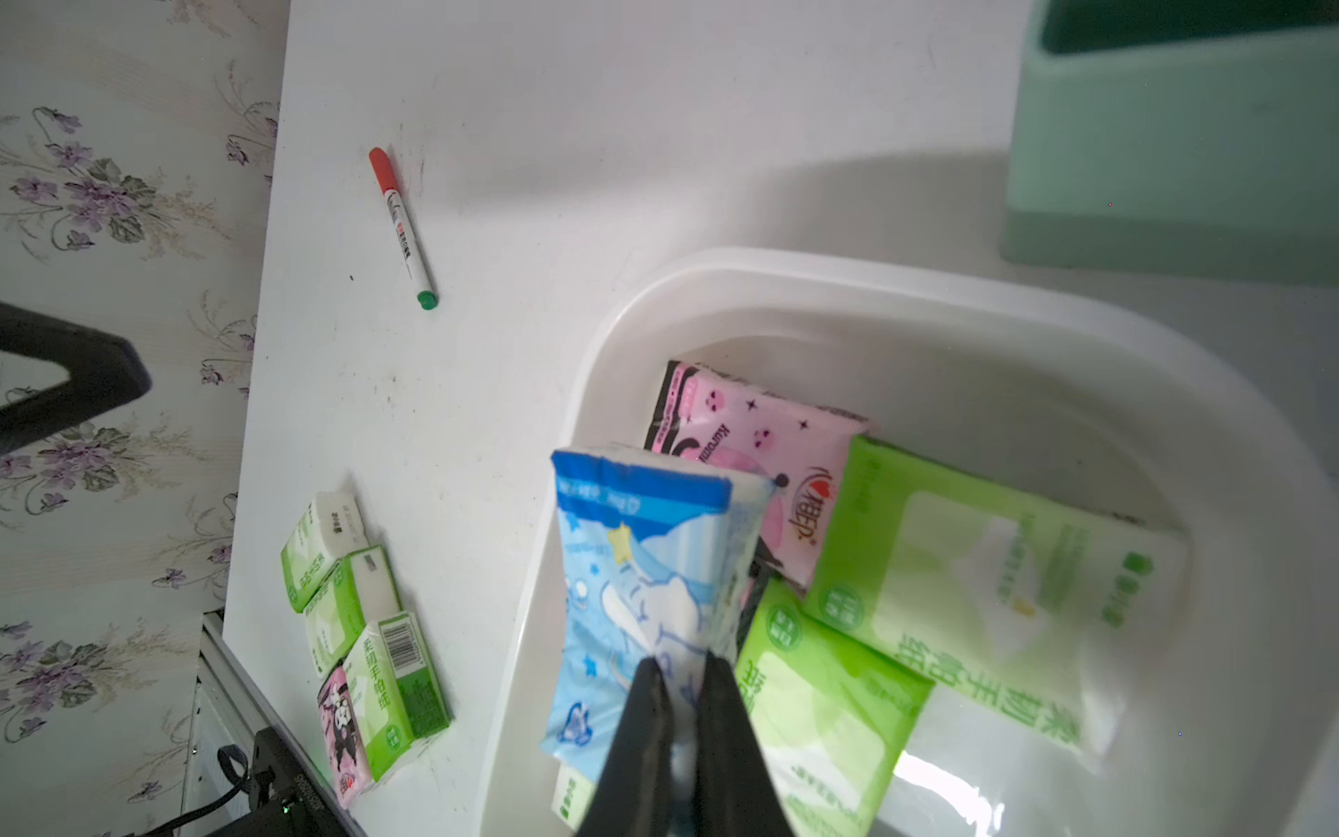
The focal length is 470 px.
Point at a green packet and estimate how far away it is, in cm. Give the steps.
Position in the image: (1015, 594)
Edges: (961, 692), (1024, 491)
Span in pixels = sqrt((1024 - 961)^2 + (692 - 491)^2) = 211 px
Actual span: about 4.7 cm
Distance = focal length * actual span / span in pixels = 470 * 4.7 / 211 = 10.5 cm
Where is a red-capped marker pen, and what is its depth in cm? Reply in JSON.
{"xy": [379, 158], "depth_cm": 33.9}
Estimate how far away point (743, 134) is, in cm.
19.5
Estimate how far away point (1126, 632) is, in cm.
9.8
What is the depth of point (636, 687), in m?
0.084
